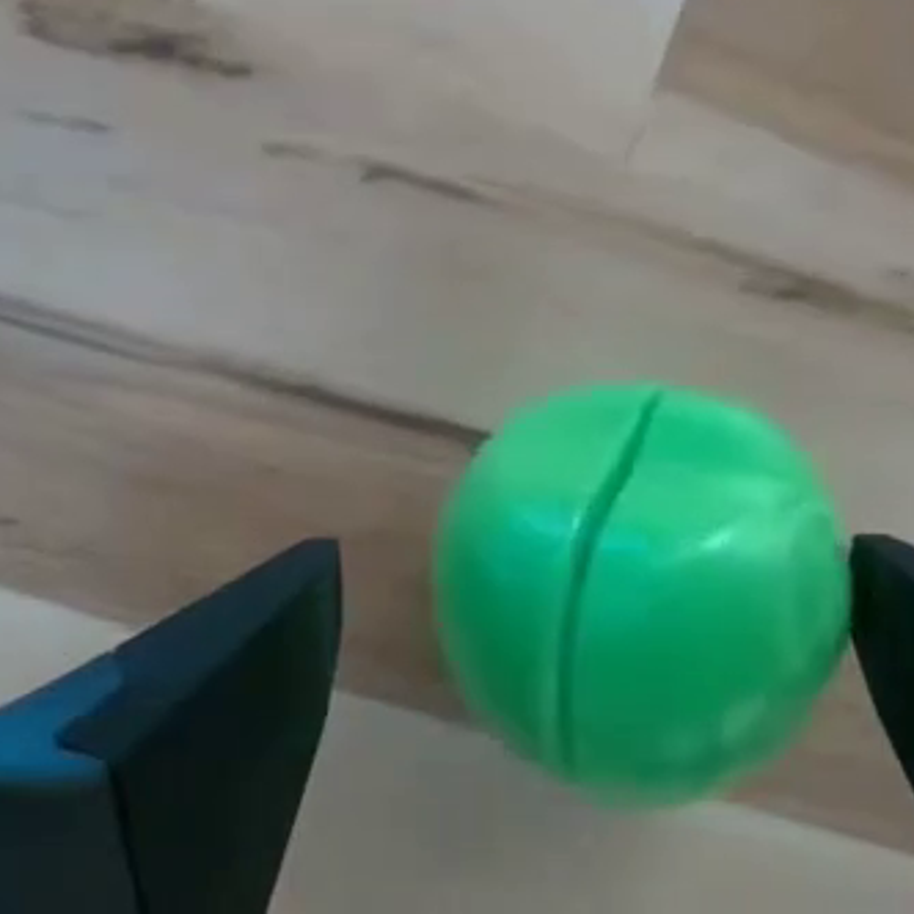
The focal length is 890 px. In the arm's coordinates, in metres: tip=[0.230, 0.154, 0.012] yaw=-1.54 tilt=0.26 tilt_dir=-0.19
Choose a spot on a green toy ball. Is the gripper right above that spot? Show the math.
Green toy ball: at (642, 554)
Where the gripper would land: (596, 573)
Gap right in the image: about 0.002 m
Gap up in the image: about 0.006 m
Image right, in the arm's axes = (cos(yaw), sin(yaw)) = (cos(-1.54), sin(-1.54)) = (0.031, -1.000)
Image up, in the arm's axes = (-sin(yaw), cos(yaw)) = (1.000, 0.031)
Move = gap right * image right + gap up * image up = 0.002 * (0.031, -1.000) + 0.006 * (1.000, 0.031) = (0.006, -0.002) m
Target = tip + move = (0.230, 0.154) + (0.006, -0.002) = (0.236, 0.152) m
Distance to move = sqrt(0.006^2 + (-0.002)^2) = 0.006 m
Lined up (within 0.02 m)? 0.006 < 0.02, so yes
